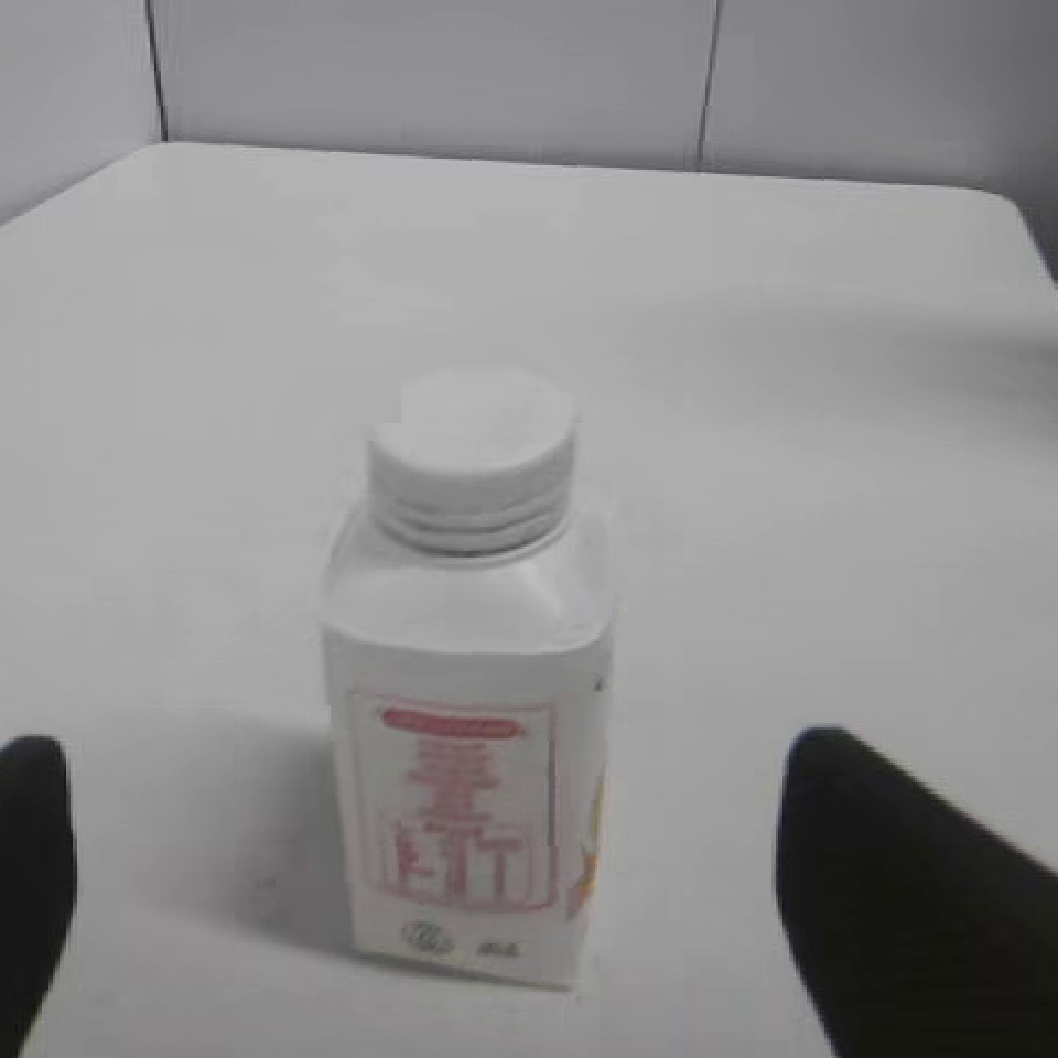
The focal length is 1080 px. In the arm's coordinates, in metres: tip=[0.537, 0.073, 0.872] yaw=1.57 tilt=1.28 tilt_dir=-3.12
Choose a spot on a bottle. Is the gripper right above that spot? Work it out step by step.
Bottle: pixel (466, 730)
Where the gripper would land: below the image
Error right in the image ≈ 0.005 m
Error up in the image ≈ 0.040 m
Image right, in the arm's axes = (cos(yaw), sin(yaw)) = (cos(1.57), sin(1.57)) = (0.001, 1.000)
Image up, in the arm's axes = (-sin(yaw), cos(yaw)) = (-1.000, 0.001)
Move = error right · image right + error up · image up = 0.005 · (0.001, 1.000) + 0.040 · (-1.000, 0.001) = (-0.040, 0.005) m
New position = tip + move = (0.537, 0.073) + (-0.040, 0.005) = (0.497, 0.078) m
Distance to move = √((-0.040)² + 0.005²) = 0.040 m
Lined up (within 0.02 m)? 0.040 ≥ 0.02, so no
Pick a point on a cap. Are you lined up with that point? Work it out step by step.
Cap: pixel (472, 457)
Where the gripper would land: below the image
Error right in the image ≈ 0.007 m
Error up in the image ≈ 0.060 m
Image right, in the arm's axes = (cos(yaw), sin(yaw)) = (cos(1.57), sin(1.57)) = (0.001, 1.000)
Image up, in the arm's axes = (-sin(yaw), cos(yaw)) = (-1.000, 0.001)
Move = error right · image right + error up · image up = 0.007 · (0.001, 1.000) + 0.060 · (-1.000, 0.001) = (-0.060, 0.007) m
New position = tip + move = (0.537, 0.073) + (-0.060, 0.007) = (0.477, 0.080) m
Distance to move = √((-0.060)² + 0.007²) = 0.060 m
Lined up (within 0.02 m)? 0.060 ≥ 0.02, so no
